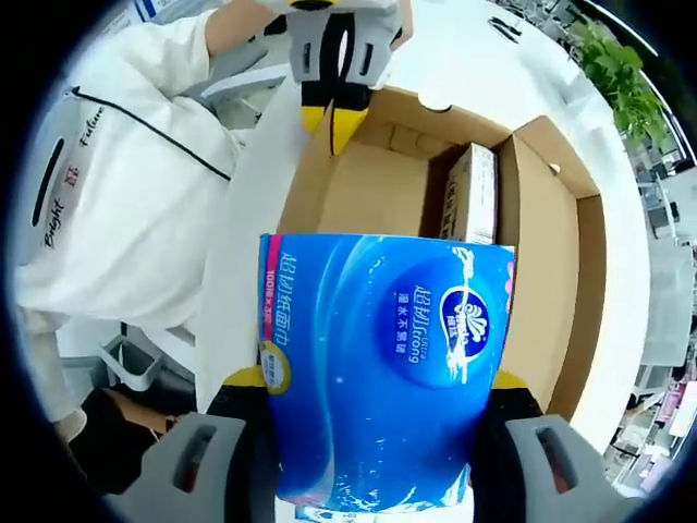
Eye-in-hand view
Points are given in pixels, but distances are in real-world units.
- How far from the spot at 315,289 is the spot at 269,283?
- 1.7 cm.
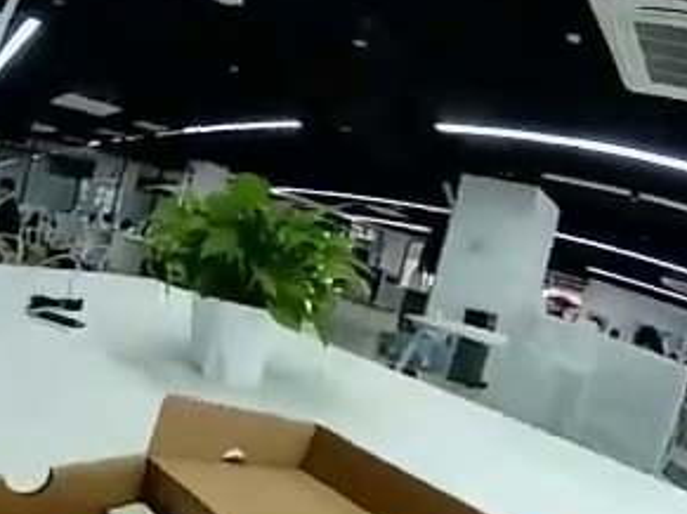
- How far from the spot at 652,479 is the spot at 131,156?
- 543.1 cm.
